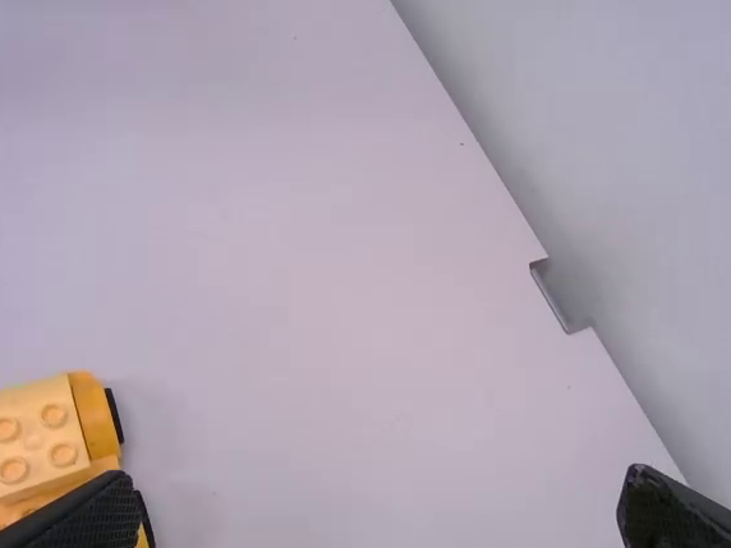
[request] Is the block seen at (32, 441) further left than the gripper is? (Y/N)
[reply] Y
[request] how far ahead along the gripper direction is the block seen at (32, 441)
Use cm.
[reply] The fingertips would draw level with the block seen at (32, 441) after a forward move of 8 cm.
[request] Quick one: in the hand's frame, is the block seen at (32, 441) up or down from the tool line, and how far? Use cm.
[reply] The up/down offset of the block seen at (32, 441) from the tool axis, in the gripper's own frame, is 5 cm down.
